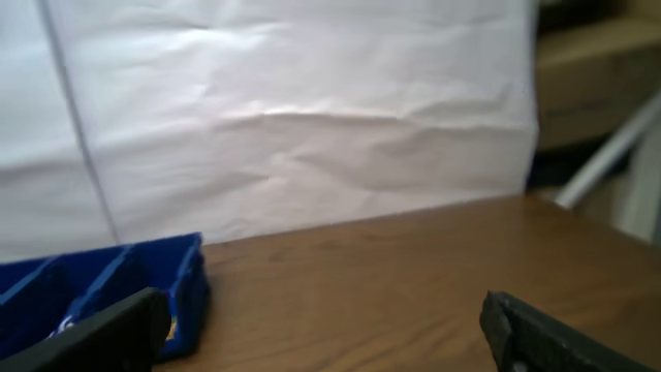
Operator: What depth does the camera see the surface at (129, 131) at? No need to be exact.
Robot: 531 millimeters
Operator: What depth does the camera see the surface at (386, 30) at? No need to be exact.
Robot: 554 millimeters
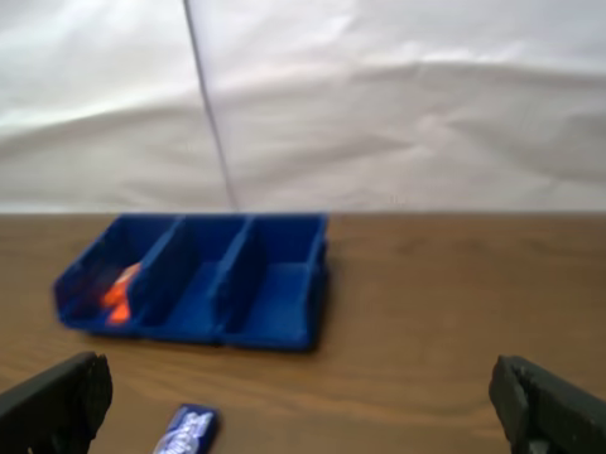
Operator: What depth does the camera see the surface at (159, 43) at? No need to be exact.
Robot: 545 millimeters
Operator: What depth does the camera see the surface at (331, 389) at? No need to be exact.
Robot: 394 millimeters
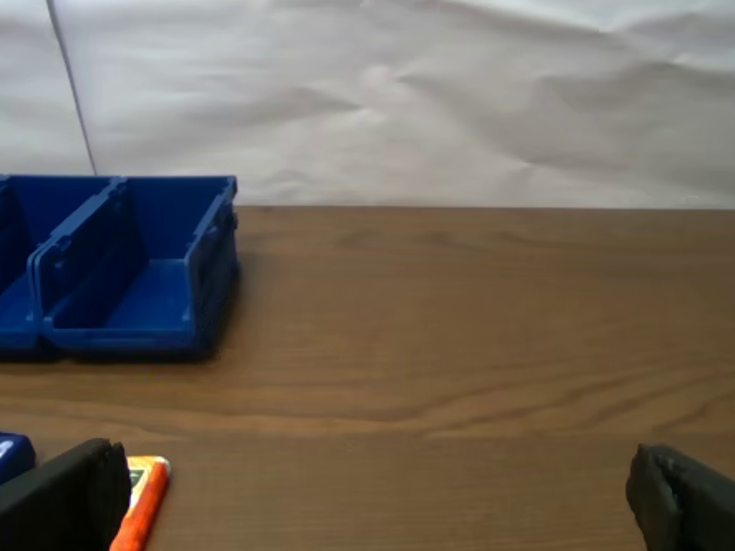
Operator: What depth does the camera see the surface at (239, 163) at? No need to be exact.
Robot: 577 millimeters
Operator: What depth does the camera see the surface at (105, 462) at? No need to be exact.
Robot: 92 millimeters
